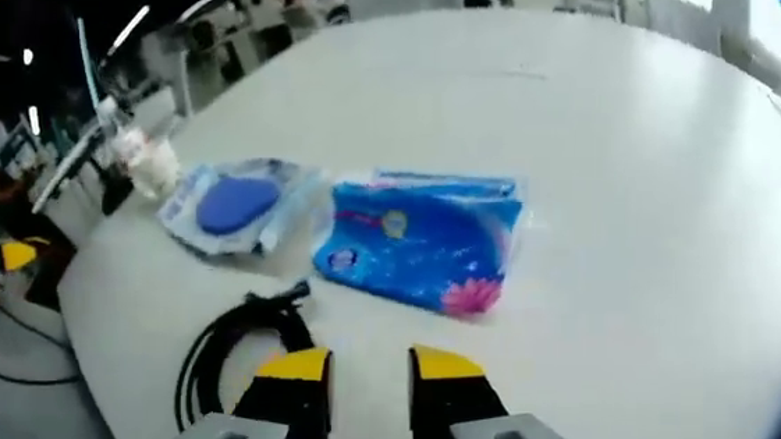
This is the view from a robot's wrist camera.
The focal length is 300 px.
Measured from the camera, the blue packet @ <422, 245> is 19 cm away.
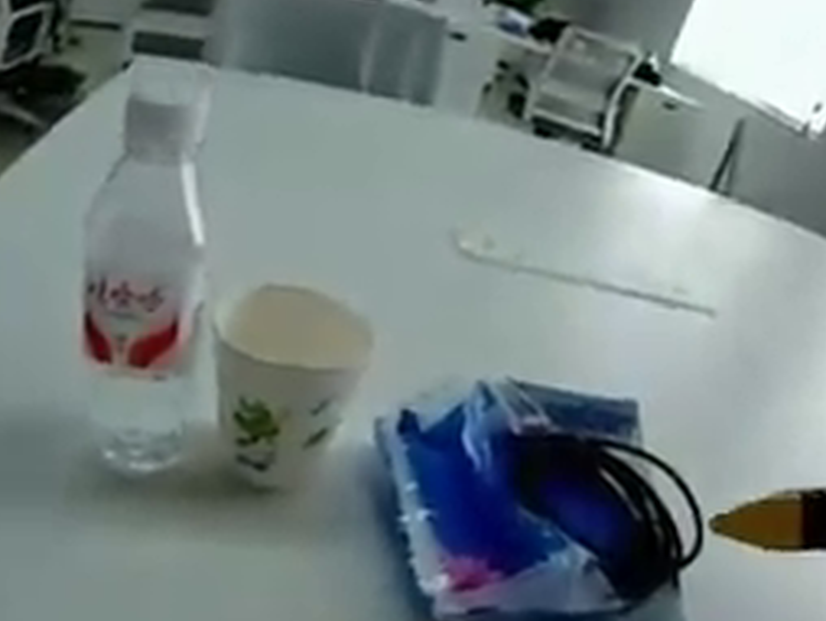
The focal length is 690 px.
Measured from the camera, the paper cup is 31 cm away.
